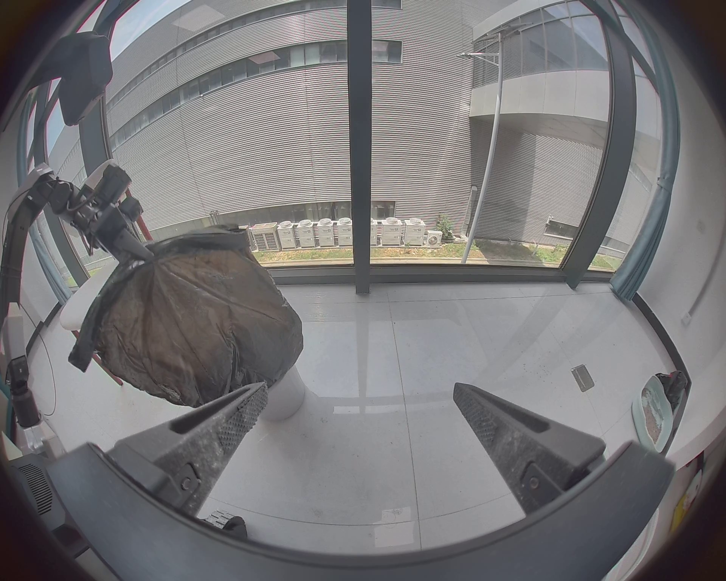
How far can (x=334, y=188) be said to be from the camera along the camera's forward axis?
0.78 m

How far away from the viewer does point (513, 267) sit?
1.01 meters

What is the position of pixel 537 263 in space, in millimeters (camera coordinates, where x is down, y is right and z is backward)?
(-181, 1138, -1005)

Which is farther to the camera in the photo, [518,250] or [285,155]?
[518,250]

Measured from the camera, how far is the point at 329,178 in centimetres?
75.1

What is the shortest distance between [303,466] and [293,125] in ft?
3.75

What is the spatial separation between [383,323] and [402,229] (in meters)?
0.45

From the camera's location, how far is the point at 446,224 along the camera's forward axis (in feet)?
2.91

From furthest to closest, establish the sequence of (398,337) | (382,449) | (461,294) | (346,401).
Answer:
(461,294), (398,337), (346,401), (382,449)

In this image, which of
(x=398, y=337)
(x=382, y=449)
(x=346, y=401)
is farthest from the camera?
(x=398, y=337)

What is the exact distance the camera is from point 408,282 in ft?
3.23

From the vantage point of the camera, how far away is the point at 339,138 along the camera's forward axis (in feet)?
2.13

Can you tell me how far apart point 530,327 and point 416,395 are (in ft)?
2.14

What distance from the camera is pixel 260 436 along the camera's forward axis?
46.2cm

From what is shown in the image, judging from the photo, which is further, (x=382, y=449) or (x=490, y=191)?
(x=490, y=191)

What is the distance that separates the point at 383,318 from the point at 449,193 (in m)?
0.64

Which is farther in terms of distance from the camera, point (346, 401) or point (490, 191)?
point (490, 191)

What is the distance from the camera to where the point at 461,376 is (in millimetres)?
601

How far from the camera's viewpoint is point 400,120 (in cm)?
60.2

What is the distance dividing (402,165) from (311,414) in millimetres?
964

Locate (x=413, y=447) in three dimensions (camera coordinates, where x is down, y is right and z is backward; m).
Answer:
(0.432, 0.141, -0.450)

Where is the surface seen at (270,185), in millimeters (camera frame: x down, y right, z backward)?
(-463, -403, -753)

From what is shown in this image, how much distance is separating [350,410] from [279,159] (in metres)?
0.97
